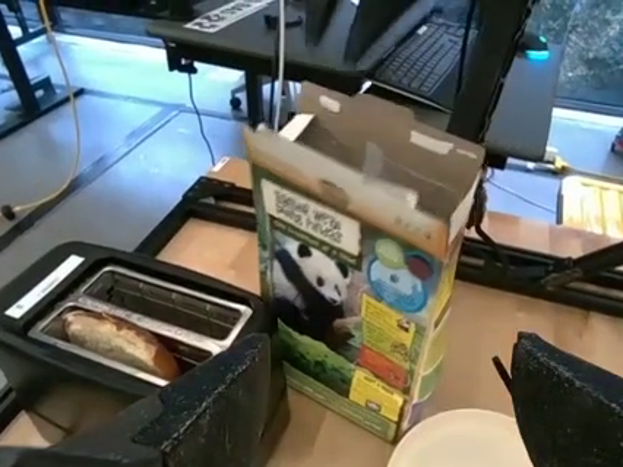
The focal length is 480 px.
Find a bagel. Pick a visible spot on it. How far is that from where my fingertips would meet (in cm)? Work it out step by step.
Where the fingertips would meet: pixel (385, 351), depth ~ 11.0 cm
Bagel: pixel (117, 341), depth ~ 33.5 cm
Ahead = object depth - fingertip depth = 33.5 - 11.0 = 22.5 cm
Right of the fingertips ~ -16.9 cm
Down from the fingertips ~ 3.3 cm
Distance = sqrt(ahead**2 + right**2 + down**2) = sqrt(22.5**2 + (-16.9)**2 + 3.3**2) = 28.3 cm
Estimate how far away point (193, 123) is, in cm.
269.3
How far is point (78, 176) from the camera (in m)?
2.233
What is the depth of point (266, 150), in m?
0.276
